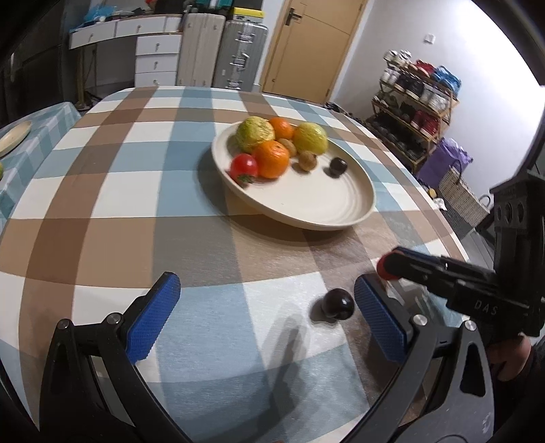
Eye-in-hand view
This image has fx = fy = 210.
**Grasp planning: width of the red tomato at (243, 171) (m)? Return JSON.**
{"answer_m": 0.030}

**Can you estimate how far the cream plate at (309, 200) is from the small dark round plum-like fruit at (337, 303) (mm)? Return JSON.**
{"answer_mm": 129}

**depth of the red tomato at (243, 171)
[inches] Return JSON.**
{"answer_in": 8.7}

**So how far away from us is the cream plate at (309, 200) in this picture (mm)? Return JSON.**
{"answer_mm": 245}

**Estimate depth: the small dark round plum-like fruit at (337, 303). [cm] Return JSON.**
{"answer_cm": 15.1}

